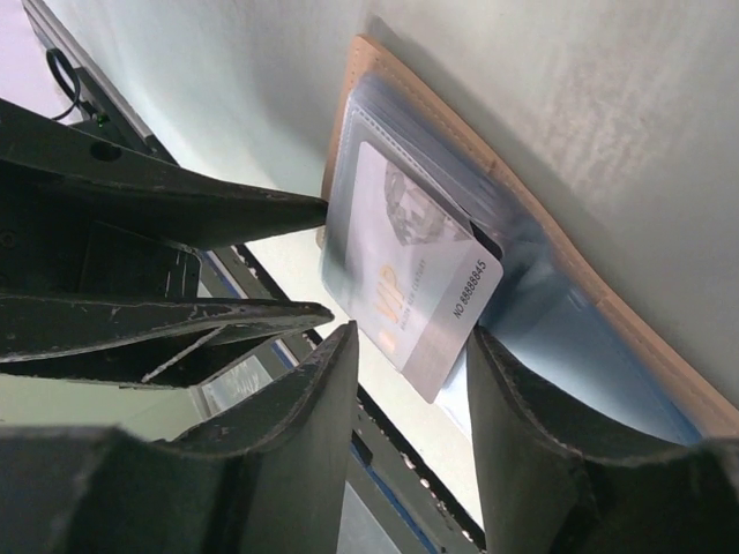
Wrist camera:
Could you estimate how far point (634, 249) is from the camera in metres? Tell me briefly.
Estimated at 0.105 metres.

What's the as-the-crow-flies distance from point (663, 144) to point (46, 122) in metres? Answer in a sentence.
They're about 0.184 metres apart.

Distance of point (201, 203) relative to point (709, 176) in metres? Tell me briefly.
Around 0.155 metres, point to point.

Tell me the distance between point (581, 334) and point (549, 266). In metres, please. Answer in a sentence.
They're about 0.019 metres apart.

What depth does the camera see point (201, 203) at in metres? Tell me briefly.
Somewhere near 0.182 metres.

